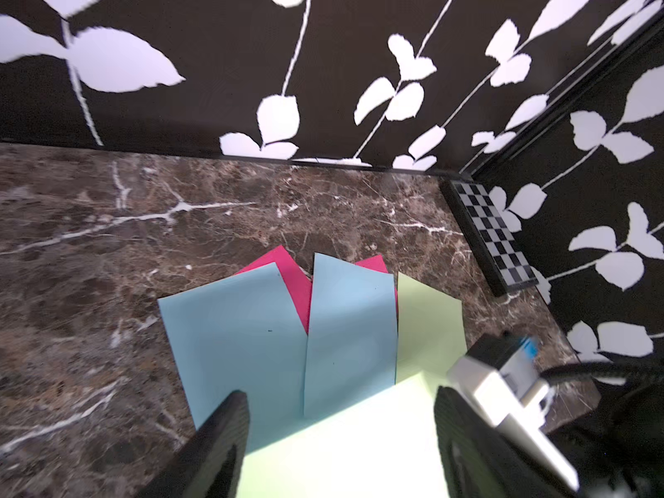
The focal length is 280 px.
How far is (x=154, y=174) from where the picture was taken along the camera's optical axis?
0.39 metres

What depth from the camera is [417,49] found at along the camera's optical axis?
42.6 cm

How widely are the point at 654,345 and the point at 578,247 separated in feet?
0.75

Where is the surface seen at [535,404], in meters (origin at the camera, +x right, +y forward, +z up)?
(0.135, 0.184, -0.096)

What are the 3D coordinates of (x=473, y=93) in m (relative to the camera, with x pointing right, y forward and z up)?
(0.287, 0.551, 0.296)

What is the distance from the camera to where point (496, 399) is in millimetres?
170

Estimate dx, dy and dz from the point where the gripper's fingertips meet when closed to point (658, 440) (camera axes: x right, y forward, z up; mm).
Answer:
(180, 57, -52)

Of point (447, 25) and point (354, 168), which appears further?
point (354, 168)

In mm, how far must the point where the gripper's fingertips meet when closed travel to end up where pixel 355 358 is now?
316

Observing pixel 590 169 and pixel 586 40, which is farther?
pixel 590 169

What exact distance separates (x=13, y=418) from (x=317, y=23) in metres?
0.48

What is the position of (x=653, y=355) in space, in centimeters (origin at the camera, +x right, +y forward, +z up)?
(68.9, 58.7, -21.2)

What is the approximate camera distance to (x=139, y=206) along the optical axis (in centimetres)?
36.3

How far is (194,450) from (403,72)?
524mm

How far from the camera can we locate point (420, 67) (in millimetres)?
457

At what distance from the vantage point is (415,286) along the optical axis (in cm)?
51.1

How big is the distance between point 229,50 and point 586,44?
2.228ft

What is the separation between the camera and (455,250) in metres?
0.61

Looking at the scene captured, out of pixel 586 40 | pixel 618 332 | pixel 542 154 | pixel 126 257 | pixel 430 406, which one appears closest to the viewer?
pixel 126 257

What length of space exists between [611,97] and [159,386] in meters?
0.97

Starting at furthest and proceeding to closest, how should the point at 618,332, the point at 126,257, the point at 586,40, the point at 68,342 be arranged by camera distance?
the point at 618,332 > the point at 586,40 > the point at 126,257 > the point at 68,342

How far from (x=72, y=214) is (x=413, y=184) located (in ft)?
1.98

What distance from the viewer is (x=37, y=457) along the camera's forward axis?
0.24 metres

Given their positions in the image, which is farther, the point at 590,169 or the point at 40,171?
the point at 590,169

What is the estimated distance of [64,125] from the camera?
0.36 meters

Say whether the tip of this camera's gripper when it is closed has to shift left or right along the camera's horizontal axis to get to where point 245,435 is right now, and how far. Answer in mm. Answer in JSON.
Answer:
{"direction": "left", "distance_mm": 32}

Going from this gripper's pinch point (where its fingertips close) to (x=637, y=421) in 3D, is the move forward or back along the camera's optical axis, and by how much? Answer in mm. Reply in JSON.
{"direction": "forward", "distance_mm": 67}
